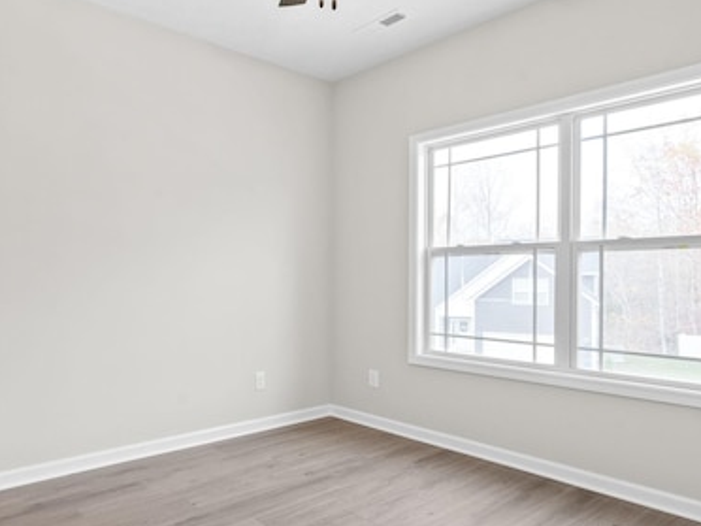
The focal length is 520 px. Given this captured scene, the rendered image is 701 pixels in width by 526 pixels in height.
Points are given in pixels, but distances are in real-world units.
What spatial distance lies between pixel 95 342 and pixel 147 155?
1255 mm

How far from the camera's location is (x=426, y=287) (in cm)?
410

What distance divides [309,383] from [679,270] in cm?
258

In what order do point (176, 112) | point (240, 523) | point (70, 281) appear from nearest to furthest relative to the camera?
point (240, 523) → point (70, 281) → point (176, 112)

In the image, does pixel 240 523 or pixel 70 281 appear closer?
pixel 240 523

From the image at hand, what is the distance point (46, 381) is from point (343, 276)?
98.8 inches

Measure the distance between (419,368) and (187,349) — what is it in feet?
5.59

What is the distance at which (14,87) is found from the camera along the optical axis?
8.71 feet

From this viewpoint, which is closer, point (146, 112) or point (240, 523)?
point (240, 523)

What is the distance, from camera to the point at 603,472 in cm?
317

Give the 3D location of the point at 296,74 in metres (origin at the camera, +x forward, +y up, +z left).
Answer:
(4.34, 1.55, 0.47)

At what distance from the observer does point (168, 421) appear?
3356mm

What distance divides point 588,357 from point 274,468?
1.96m

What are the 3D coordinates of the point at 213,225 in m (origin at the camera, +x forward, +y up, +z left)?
(3.69, 0.27, 1.00)

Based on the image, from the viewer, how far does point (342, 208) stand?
15.0 feet

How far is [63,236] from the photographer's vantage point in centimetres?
285

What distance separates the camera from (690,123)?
122 inches

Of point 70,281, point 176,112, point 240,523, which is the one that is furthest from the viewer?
point 176,112

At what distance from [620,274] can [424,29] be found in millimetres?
1972

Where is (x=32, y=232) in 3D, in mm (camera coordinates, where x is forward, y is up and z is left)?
(2713, 174, 1807)

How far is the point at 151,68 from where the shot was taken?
3.31m

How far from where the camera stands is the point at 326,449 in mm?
3604

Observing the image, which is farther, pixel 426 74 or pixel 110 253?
pixel 426 74
